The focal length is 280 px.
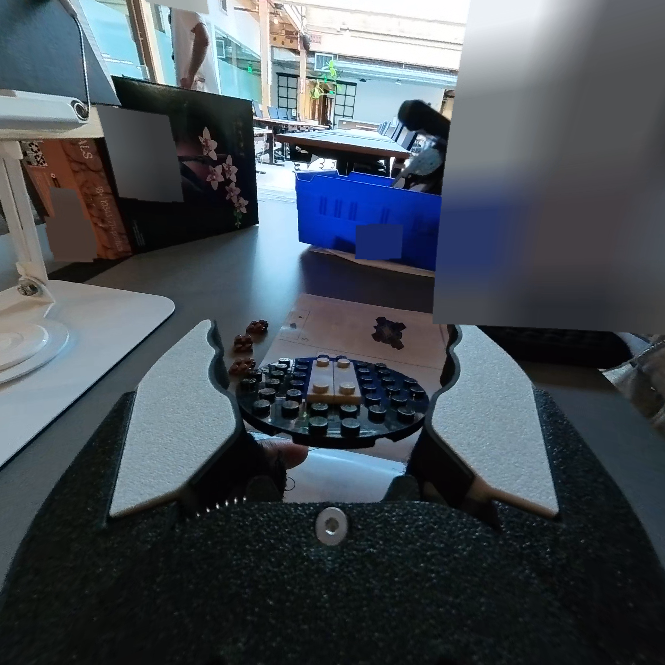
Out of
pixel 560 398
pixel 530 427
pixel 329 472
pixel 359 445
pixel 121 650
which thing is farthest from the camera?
pixel 560 398

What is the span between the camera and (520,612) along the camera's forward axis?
0.132 feet

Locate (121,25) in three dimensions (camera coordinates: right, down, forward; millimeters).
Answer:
(-2723, -3960, 3599)

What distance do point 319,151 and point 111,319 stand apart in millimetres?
1703

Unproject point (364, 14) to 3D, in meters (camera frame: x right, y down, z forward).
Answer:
(0.554, -5.559, 4.881)

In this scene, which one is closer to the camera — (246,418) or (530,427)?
(530,427)

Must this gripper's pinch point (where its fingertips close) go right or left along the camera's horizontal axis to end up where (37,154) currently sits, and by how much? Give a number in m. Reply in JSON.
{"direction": "left", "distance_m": 0.312}

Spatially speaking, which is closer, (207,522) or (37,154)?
(207,522)

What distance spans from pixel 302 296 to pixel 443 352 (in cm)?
17.1

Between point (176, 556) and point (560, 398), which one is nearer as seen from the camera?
point (176, 556)

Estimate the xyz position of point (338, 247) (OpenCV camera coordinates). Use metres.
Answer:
(0.009, -0.133, 0.437)

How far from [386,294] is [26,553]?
13.89 inches

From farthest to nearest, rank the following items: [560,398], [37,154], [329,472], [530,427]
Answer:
[37,154], [560,398], [329,472], [530,427]

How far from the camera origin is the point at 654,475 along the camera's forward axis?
0.192 meters

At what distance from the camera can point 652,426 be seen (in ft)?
0.756

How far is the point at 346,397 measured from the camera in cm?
10.8

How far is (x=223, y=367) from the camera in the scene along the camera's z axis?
102 millimetres

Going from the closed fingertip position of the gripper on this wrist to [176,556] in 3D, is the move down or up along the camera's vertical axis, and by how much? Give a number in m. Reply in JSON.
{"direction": "down", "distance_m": 0.046}

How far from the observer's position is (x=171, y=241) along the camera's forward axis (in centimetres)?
42.1

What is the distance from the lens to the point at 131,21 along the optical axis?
317.4cm

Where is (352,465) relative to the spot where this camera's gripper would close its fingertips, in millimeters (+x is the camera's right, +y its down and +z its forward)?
(12, 92, 30)

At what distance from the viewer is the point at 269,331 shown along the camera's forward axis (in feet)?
0.911

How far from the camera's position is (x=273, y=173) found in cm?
470.2

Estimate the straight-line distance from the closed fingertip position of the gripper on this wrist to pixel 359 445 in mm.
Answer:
69

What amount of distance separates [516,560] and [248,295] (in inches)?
12.78

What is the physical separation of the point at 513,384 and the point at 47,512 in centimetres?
11.7

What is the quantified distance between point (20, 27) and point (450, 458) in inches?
13.28
